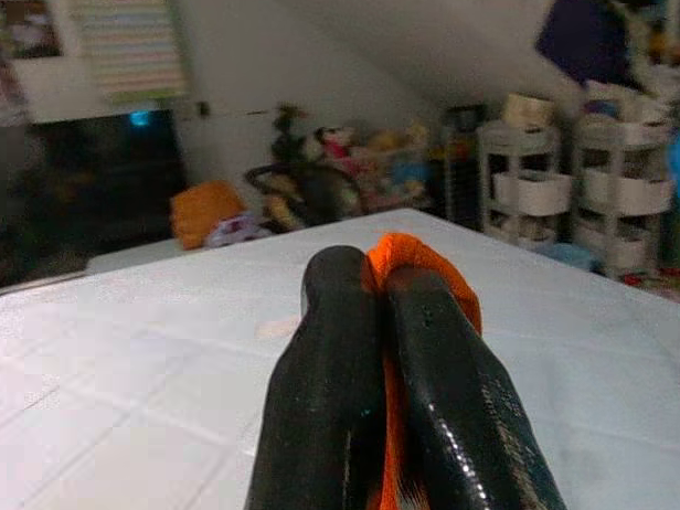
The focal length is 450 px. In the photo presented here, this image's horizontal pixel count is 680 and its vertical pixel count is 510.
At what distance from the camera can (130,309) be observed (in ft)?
2.02

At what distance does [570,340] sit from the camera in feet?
1.35

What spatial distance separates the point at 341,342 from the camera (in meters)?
0.07

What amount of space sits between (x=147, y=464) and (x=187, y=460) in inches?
1.17

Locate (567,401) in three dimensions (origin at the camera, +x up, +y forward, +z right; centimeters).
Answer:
(-10.9, 33.3, 17.0)

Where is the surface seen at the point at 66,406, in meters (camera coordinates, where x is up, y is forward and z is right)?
(-0.137, 0.408, -0.247)

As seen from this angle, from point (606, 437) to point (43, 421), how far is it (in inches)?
17.43

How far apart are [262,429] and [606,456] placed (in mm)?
300

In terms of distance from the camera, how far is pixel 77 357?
49.9cm

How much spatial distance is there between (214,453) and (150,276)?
52.1 centimetres

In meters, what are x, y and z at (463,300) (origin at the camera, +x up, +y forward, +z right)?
(-0.010, 0.094, 0.026)

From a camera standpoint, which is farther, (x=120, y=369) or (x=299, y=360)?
(x=120, y=369)

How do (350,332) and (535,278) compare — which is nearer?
(350,332)

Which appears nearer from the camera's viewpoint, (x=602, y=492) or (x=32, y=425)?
(x=602, y=492)

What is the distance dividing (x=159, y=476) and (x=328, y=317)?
1.001ft

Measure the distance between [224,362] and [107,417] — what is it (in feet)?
0.36

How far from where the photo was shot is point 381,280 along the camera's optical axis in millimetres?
90

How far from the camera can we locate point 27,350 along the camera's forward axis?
0.53 m

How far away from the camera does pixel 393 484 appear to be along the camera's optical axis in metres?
0.07

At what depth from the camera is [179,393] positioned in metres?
0.41

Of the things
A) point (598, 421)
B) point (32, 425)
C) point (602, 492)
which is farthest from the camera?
point (32, 425)

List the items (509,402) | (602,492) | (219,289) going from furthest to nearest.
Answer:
1. (219,289)
2. (602,492)
3. (509,402)

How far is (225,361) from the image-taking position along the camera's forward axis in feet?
1.48
